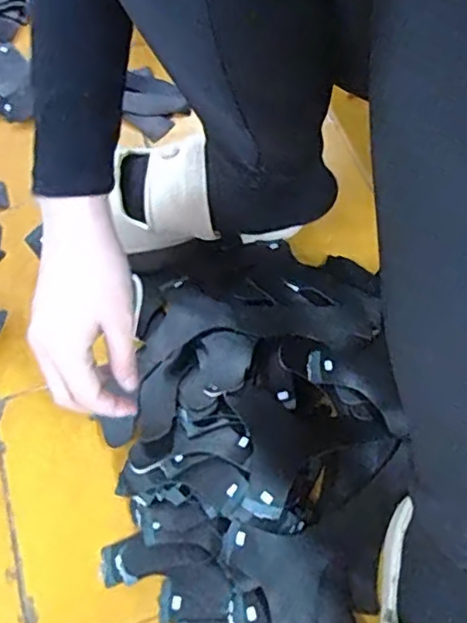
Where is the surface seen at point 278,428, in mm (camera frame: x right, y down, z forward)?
(34, 85, 474)

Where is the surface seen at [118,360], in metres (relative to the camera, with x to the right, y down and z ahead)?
(-0.076, 0.031, 0.422)

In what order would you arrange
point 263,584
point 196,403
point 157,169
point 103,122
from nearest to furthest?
point 103,122 < point 263,584 < point 196,403 < point 157,169

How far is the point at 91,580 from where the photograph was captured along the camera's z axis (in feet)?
1.567

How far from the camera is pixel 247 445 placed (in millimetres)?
464

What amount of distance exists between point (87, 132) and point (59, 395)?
173 mm

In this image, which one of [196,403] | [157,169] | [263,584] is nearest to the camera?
[263,584]

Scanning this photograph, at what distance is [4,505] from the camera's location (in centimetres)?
50.3

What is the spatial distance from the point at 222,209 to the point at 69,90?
16.1 centimetres

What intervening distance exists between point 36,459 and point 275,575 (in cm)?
21.0

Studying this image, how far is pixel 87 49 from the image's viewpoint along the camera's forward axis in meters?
0.385

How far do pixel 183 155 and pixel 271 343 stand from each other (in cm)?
18.2

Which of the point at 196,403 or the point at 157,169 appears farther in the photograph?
the point at 157,169

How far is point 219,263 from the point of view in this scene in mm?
578

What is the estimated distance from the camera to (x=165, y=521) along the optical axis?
1.555ft

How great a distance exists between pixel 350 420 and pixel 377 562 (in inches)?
4.14

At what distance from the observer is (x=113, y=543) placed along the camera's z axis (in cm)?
48.7

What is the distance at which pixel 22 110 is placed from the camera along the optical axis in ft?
2.213

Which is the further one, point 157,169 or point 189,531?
point 157,169

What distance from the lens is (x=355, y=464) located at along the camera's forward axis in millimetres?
501

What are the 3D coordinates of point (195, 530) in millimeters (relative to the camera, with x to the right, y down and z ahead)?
(-27, 157, 471)

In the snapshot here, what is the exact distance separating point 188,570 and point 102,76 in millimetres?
350

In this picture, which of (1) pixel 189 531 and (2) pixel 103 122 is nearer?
(2) pixel 103 122
